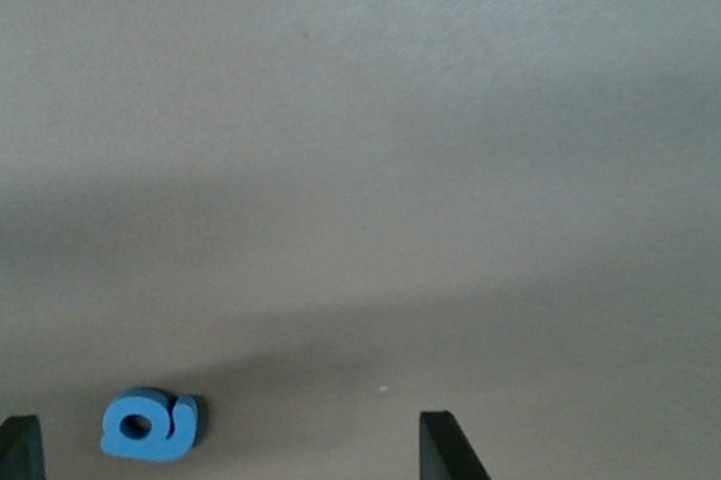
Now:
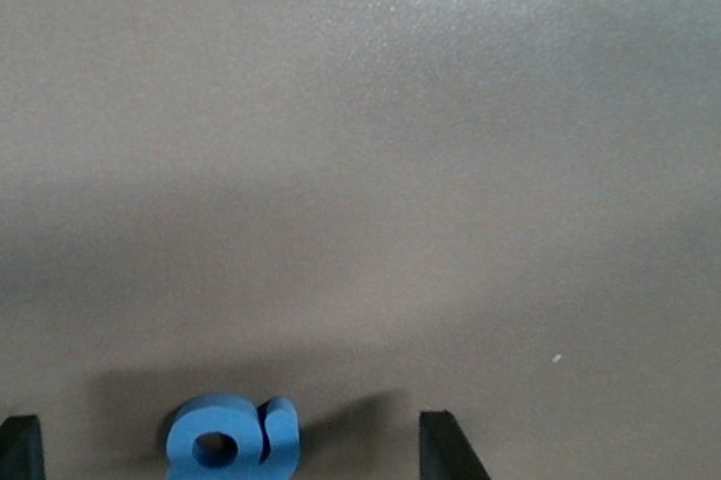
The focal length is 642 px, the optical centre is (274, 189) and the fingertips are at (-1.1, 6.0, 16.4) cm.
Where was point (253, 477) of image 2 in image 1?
[161, 448]
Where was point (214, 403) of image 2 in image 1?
[139, 394]
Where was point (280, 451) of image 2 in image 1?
[181, 432]
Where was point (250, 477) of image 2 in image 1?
[159, 448]
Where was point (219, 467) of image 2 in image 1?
[138, 439]
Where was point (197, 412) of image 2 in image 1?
[127, 399]
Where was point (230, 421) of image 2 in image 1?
[148, 408]
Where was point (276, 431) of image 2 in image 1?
[180, 418]
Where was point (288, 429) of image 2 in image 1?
[188, 418]
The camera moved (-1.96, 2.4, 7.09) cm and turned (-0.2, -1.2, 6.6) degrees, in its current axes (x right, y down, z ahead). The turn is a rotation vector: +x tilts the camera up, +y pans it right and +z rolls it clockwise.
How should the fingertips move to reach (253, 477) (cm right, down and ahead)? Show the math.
Same point in image 1: (161, 448)
Lens distortion: small
With the camera's turn undone = (161, 448) rotated by (0.2, 1.2, -6.6) degrees = (205, 455)
Shift in x = 205 − 253 = -48 px
Pixels from centre = 205 − 274 = -69 px
Depth = (focal length × move right − pixels from centre × move ahead) ÷ shift = (642 × (-1.96) − (-69) × 7.09) ÷ (-48) = (-1258.32 − (-489.21)) ÷ (-48) = -769.11 ÷ (-48) = 16.0 cm
Right of the camera = (x − centre x) × depth ÷ focal length = (253 − 274) × 16.0 ÷ 642 = -0.5 cm
Down from the camera = (y − centre y) × depth ÷ focal length = (477 − 189) × 16.0 ÷ 642 = 7.2 cm
From the fingertips = (right, down, depth) − fingertips = (-0.5, 7.2, 16.0) − (-1.1, 6.0, 16.4) = (0.6, 1.2, -0.4) cm
Would the fingertips close on that exact spot? maybe
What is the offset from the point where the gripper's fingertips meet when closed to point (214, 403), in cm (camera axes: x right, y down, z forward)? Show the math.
Same point in image 1: (139, 394)
Lens distortion: small
With the camera's turn undone = (139, 394) rotated by (0.2, 1.2, -6.6) degrees = (177, 404)
Shift in x = 177 − 214 = -37 px
Pixels from centre = 177 − 274 = -97 px
Depth = (focal length × move right − pixels from centre × move ahead) ÷ shift = (642 × (-1.96) − (-97) × 7.09) ÷ (-37) = (-1258.32 − (-687.73)) ÷ (-37) = -570.59 ÷ (-37) = 15.4 cm
Right of the camera = (x − centre x) × depth ÷ focal length = (214 − 274) × 15.4 ÷ 642 = -1.4 cm
Down from the camera = (y − centre y) × depth ÷ focal length = (403 − 189) × 15.4 ÷ 642 = 5.1 cm
From the fingertips = (right, down, depth) − fingertips = (-1.4, 5.1, 15.4) − (-1.1, 6.0, 16.4) = (-0.3, -0.9, -1.0) cm
Would the fingertips close on that exact spot? yes
